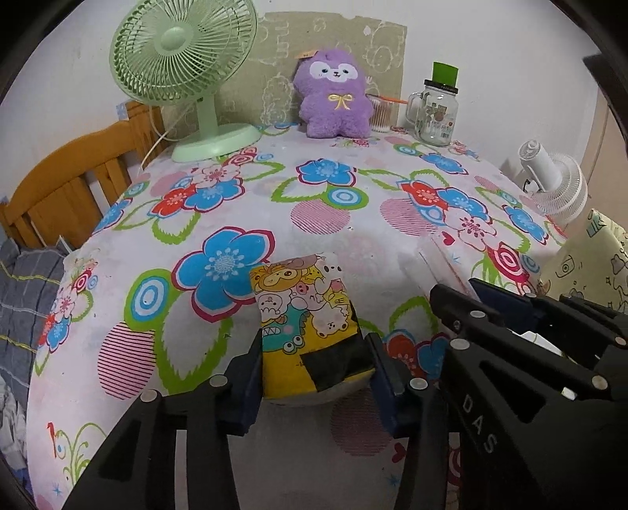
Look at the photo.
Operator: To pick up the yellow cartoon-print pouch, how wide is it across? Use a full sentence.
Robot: The real width of the yellow cartoon-print pouch is roughly 4.4 centimeters.
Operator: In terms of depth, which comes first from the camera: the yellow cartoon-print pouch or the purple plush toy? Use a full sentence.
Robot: Comparing the yellow cartoon-print pouch with the purple plush toy, the nearer to the camera is the yellow cartoon-print pouch.
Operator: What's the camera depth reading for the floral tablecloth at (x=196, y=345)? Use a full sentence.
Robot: The floral tablecloth lies at roughly 13.1 centimeters from the camera.
